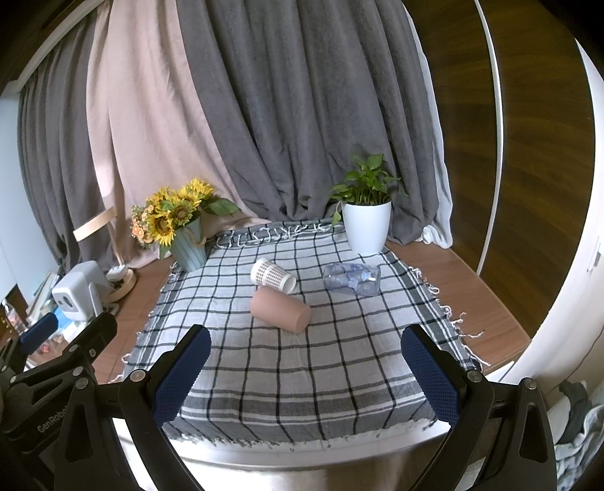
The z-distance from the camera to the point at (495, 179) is 374 millimeters.
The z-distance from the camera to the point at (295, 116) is 566 millimeters.
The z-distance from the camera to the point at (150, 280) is 681 millimeters.
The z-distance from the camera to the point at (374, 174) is 541 millimeters.
